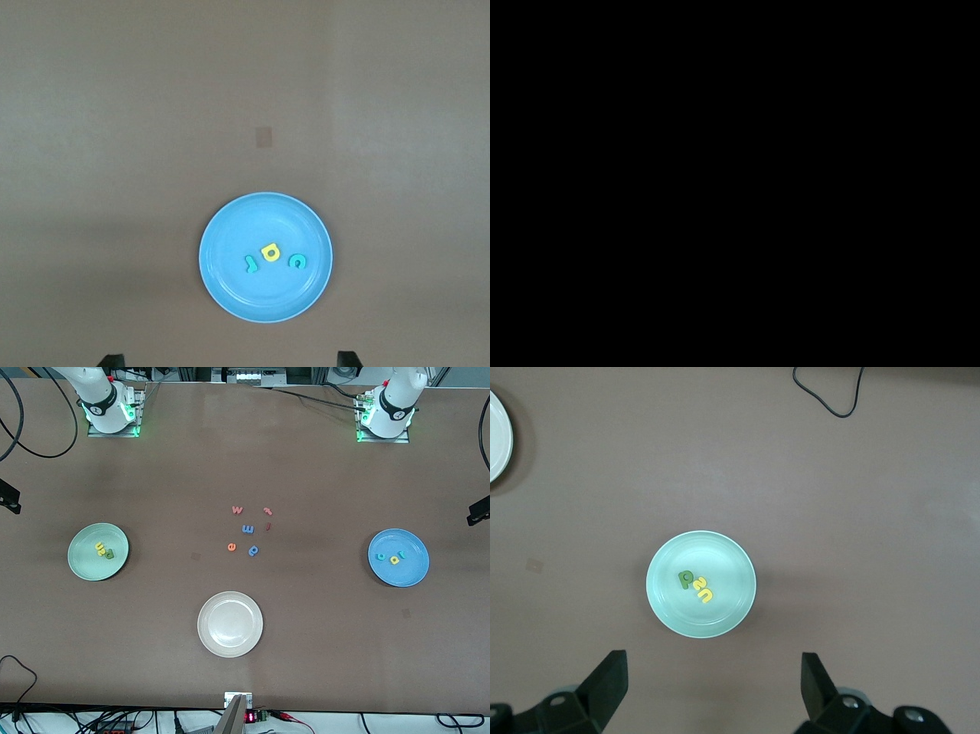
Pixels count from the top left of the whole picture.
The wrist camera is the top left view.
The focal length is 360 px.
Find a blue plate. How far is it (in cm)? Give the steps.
Location: (235, 291)
Edges: (199, 257), (332, 257)
Size in the image = 332 - 199 = 133 px
Actual size ≈ 19.9 cm
Depth = focal length × actual size / size in the image = 360 × 19.9 / 133 = 53.9 cm
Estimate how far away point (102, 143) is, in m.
0.531
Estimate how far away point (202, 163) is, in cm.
53.7
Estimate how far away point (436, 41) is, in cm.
51.6
